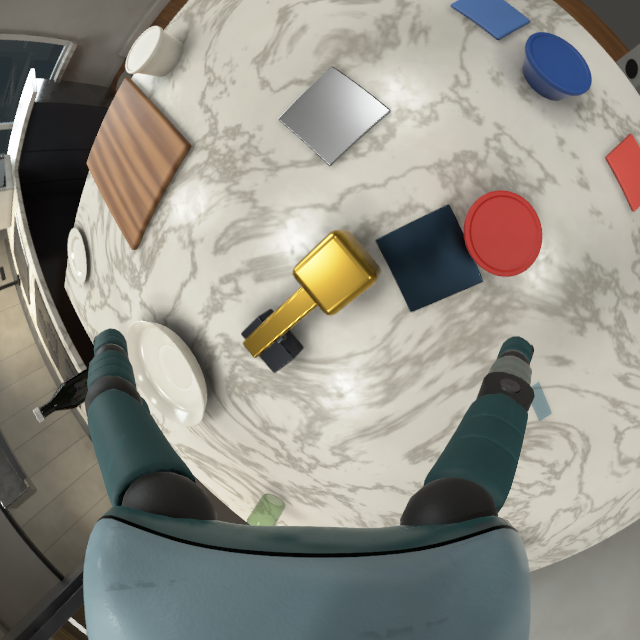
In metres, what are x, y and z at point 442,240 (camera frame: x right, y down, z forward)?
(0.147, -0.095, 0.295)

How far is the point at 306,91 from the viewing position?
0.28m

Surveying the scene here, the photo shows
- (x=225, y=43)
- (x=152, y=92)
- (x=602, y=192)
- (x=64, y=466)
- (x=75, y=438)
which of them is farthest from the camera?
(x=75, y=438)

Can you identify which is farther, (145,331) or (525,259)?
(145,331)

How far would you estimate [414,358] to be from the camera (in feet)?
1.19

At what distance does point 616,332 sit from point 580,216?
185 millimetres

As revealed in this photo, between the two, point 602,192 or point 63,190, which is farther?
point 63,190

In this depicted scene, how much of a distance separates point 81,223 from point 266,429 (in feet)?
2.57

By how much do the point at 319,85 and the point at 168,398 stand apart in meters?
0.70

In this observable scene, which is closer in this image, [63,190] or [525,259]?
[525,259]

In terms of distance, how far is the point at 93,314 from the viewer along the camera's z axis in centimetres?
66.3

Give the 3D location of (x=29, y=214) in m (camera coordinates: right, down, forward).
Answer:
(-2.242, -0.814, 1.122)

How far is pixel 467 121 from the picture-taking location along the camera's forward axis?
233mm

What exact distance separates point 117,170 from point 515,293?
759 millimetres

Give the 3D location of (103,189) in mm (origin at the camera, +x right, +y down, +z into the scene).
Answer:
(-511, -308, 450)

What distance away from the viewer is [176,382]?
0.57 meters

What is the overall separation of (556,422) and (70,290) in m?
1.39

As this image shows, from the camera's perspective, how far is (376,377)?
0.39m

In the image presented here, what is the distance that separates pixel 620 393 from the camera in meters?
0.24

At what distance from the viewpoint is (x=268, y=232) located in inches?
14.66

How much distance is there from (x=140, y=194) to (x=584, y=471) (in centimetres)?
105.0

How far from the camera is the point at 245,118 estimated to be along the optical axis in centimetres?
31.9

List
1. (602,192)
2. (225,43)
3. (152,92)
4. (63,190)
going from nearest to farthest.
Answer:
(602,192) < (225,43) < (152,92) < (63,190)
